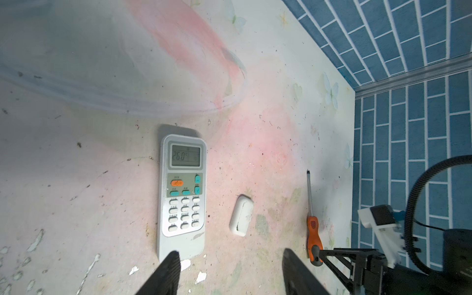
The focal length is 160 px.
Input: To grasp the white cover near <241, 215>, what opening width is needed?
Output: Approx. 3.2 centimeters.
